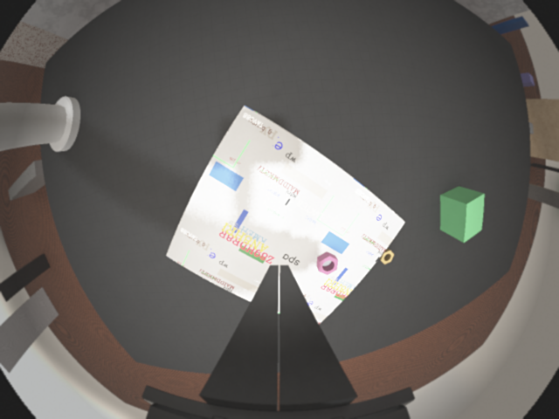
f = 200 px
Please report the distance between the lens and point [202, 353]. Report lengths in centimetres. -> 30.0 cm
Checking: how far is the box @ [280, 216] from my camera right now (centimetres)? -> 14.9 cm
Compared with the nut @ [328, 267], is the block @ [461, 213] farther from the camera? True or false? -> true
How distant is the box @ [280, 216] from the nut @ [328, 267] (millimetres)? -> 60 mm
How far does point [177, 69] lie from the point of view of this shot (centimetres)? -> 17.4 cm
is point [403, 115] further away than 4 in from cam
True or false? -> true
